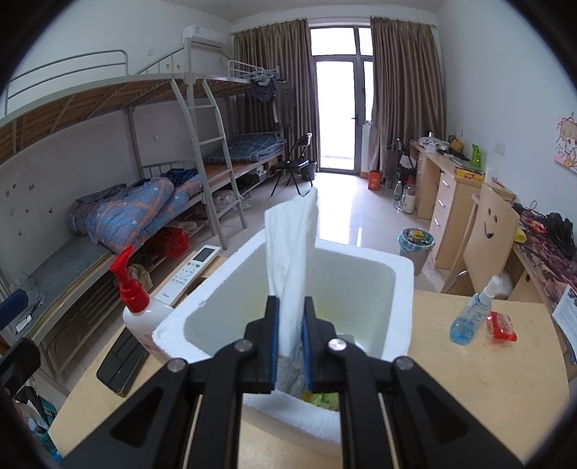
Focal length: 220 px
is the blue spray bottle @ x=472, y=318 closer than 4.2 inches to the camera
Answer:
no
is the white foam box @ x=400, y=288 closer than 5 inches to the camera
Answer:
no
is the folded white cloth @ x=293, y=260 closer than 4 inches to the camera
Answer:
no
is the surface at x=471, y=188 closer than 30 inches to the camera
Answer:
no
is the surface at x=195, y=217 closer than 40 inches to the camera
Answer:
no
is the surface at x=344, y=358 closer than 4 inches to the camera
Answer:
yes
